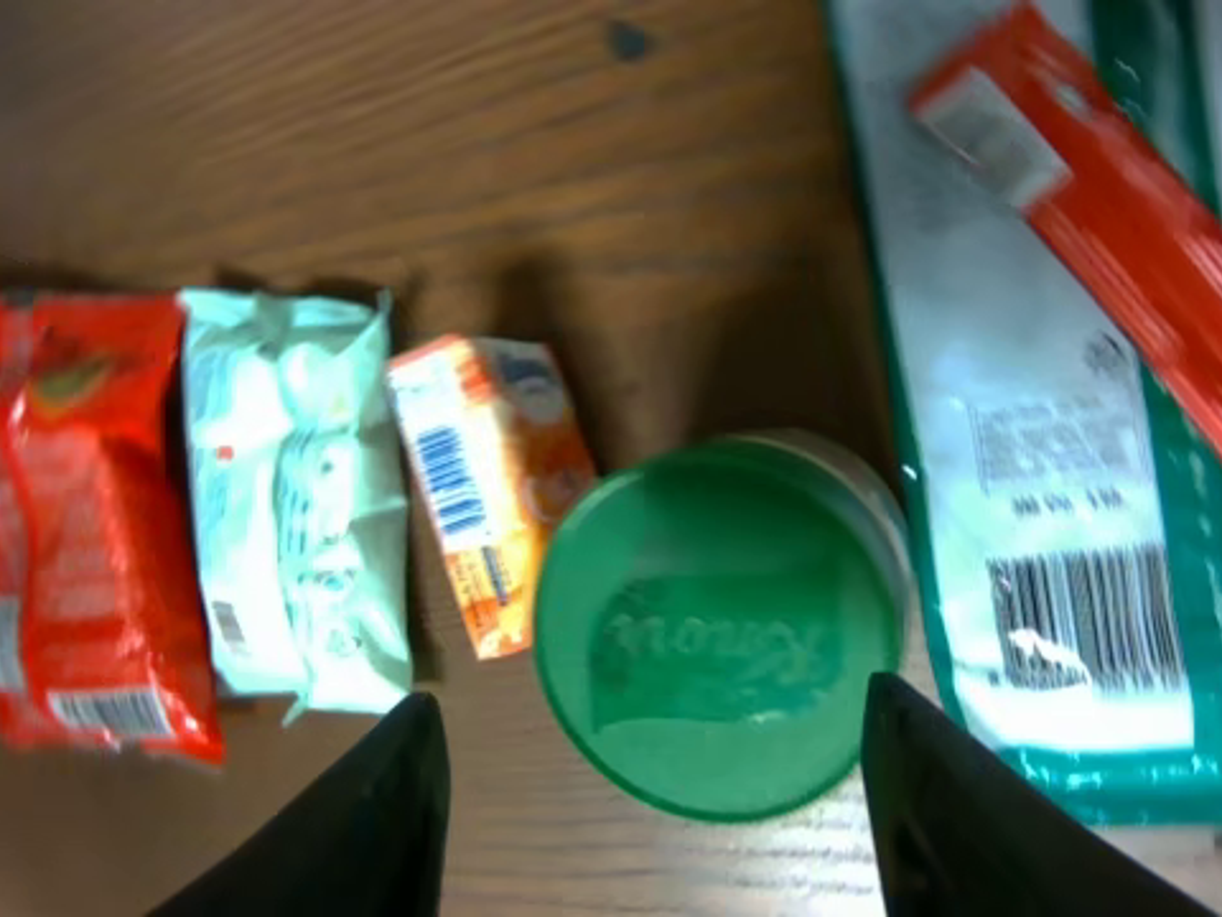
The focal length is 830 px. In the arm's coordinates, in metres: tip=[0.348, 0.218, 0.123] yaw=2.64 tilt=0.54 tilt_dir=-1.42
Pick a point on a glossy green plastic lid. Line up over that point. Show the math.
Glossy green plastic lid: at (721, 602)
Spot straight below the gripper: (733, 656)
Gap right in the image ~ -0.003 m
Gap up in the image ~ 0.009 m
Image right, in the arm's axes = (cos(yaw), sin(yaw)) = (cos(2.64), sin(2.64)) = (-0.877, 0.481)
Image up, in the arm's axes = (-sin(yaw), cos(yaw)) = (-0.481, -0.877)
Move = gap right * image right + gap up * image up = -0.003 * (-0.877, 0.481) + 0.009 * (-0.481, -0.877) = (-0.002, -0.009) m
Target = tip + move = (0.348, 0.218) + (-0.002, -0.009) = (0.346, 0.209) m
Distance to move = sqrt((-0.002)**2 + (-0.009)**2) = 0.009 m
Lined up before the move (within 0.02 m)? 0.009 < 0.02, so yes
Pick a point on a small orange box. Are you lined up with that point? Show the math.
Small orange box: at (482, 403)
Spot straight below the gripper: (733, 656)
Gap right in the image ~ -0.066 m
Gap up in the image ~ 0.045 m
Image right, in the arm's axes = (cos(yaw), sin(yaw)) = (cos(2.64), sin(2.64)) = (-0.877, 0.481)
Image up, in the arm's axes = (-sin(yaw), cos(yaw)) = (-0.481, -0.877)
Move = gap right * image right + gap up * image up = -0.066 * (-0.877, 0.481) + 0.045 * (-0.481, -0.877) = (0.036, -0.071) m
Target = tip + move = (0.348, 0.218) + (0.036, -0.071) = (0.384, 0.147) m
Distance to move = sqrt(0.036**2 + (-0.071)**2) = 0.080 m
Lined up (within 0.02 m)? 0.080 >= 0.02, so no
